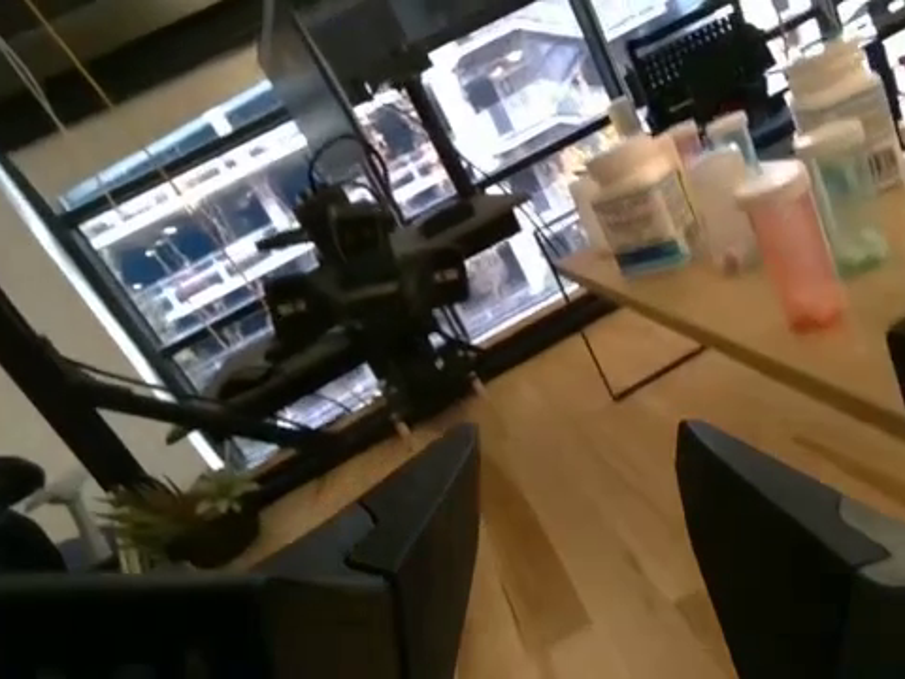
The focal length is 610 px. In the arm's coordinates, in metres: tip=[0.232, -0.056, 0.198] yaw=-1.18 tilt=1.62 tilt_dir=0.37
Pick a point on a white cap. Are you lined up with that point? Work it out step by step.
White cap: pixel (839, 134)
Where the gripper would land, going straight down: below the picture
Error right in the picture: about 0.128 m
Error up in the picture: about 0.165 m
Picture right, in the arm's axes = (cos(yaw), sin(yaw)) = (cos(-1.18), sin(-1.18)) = (0.381, -0.925)
Picture up, in the arm's axes = (-sin(yaw), cos(yaw)) = (0.925, 0.381)
Move = error right * picture right + error up * picture up = 0.128 * (0.381, -0.925) + 0.165 * (0.925, 0.381) = (0.201, -0.056) m
Target = tip + move = (0.232, -0.056) + (0.201, -0.056) = (0.433, -0.112) m
Distance to move = sqrt(0.201^2 + (-0.056)^2) = 0.209 m
Lined up (within 0.02 m)? 0.209 >= 0.02, so no
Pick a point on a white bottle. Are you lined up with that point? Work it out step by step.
White bottle: pixel (834, 83)
Where the gripper would land, going straight down: below the picture
Error right in the picture: about 0.170 m
Error up in the picture: about 0.249 m
Picture right, in the arm's axes = (cos(yaw), sin(yaw)) = (cos(-1.18), sin(-1.18)) = (0.381, -0.925)
Picture up, in the arm's axes = (-sin(yaw), cos(yaw)) = (0.925, 0.381)
Move = error right * picture right + error up * picture up = 0.170 * (0.381, -0.925) + 0.249 * (0.925, 0.381) = (0.295, -0.062) m
Target = tip + move = (0.232, -0.056) + (0.295, -0.062) = (0.527, -0.118) m
Distance to move = sqrt(0.295^2 + (-0.062)^2) = 0.301 m
Lined up (within 0.02 m)? 0.301 >= 0.02, so no
